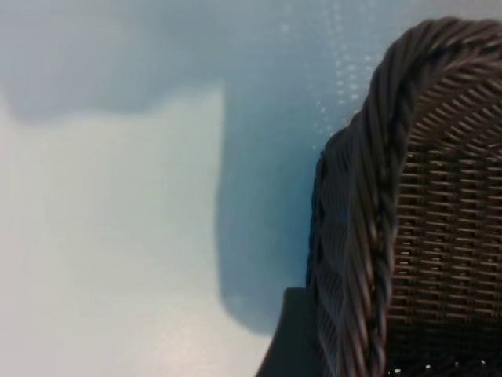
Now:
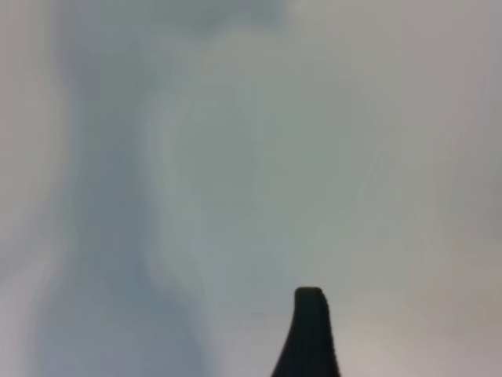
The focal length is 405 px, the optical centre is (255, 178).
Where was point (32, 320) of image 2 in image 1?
out of view
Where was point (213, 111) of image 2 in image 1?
out of view
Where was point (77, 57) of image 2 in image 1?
out of view
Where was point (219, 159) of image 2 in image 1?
out of view
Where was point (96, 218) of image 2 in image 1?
out of view
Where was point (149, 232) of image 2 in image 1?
out of view
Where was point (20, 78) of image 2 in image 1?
out of view
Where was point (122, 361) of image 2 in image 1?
out of view
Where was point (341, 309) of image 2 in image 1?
out of view
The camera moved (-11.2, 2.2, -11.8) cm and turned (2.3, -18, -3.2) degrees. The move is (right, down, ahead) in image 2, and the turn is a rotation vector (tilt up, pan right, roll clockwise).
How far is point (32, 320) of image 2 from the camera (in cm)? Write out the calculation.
Same point in image 1: out of view, so can't triangulate
Depth ≈ 27.8 cm
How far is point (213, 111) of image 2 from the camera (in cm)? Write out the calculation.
Same point in image 1: out of view, so can't triangulate
Depth ≈ 27.6 cm
